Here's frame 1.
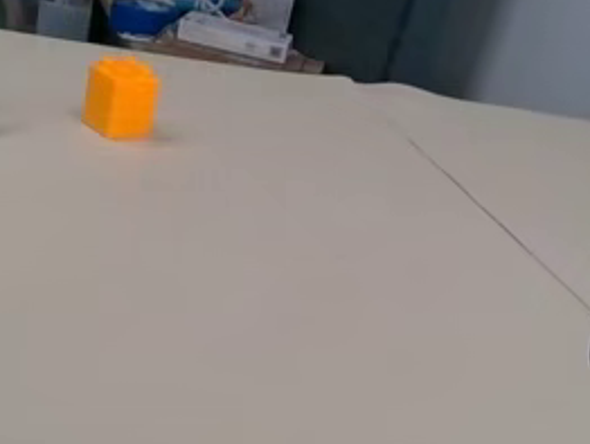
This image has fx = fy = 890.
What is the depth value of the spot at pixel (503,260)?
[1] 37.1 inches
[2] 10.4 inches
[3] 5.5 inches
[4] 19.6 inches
4
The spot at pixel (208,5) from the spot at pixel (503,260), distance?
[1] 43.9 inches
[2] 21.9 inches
1
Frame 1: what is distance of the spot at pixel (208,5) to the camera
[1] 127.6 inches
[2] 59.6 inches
2
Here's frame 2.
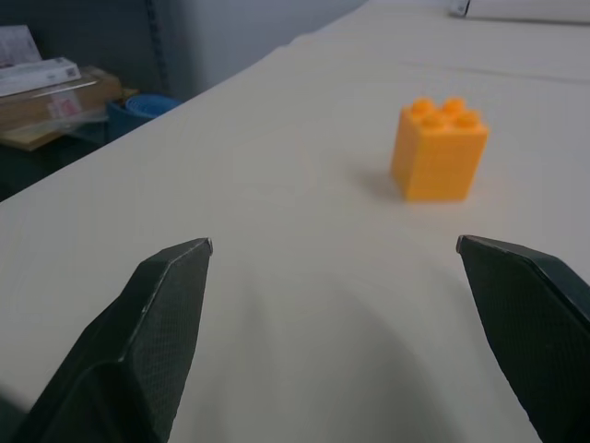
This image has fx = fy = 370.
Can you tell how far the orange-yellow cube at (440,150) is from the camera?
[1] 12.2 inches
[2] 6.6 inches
2
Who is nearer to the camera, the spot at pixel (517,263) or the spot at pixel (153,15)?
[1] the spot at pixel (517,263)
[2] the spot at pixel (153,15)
1
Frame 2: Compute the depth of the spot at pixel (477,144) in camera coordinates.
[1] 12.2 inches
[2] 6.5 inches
2
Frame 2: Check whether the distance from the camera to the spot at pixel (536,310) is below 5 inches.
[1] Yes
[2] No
1
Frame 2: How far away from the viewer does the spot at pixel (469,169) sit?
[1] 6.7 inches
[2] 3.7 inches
1
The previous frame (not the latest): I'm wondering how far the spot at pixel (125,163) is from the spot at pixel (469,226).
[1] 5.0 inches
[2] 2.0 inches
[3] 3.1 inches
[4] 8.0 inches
4
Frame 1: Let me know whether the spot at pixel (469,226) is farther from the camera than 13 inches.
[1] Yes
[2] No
1
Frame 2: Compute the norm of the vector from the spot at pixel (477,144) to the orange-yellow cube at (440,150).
0.6 inches
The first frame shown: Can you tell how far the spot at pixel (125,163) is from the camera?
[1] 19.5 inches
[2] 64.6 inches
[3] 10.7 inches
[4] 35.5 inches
1
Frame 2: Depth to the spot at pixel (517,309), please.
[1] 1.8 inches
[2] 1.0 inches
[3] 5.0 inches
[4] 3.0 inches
4
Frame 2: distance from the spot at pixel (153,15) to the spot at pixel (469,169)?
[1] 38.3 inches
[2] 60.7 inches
1
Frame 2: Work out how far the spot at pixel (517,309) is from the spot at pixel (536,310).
0.2 inches
